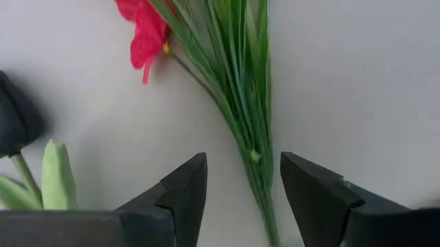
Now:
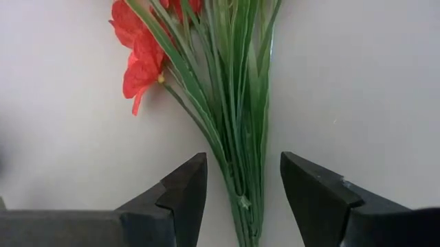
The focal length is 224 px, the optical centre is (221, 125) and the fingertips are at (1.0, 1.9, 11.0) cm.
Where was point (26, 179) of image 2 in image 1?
[67, 143]
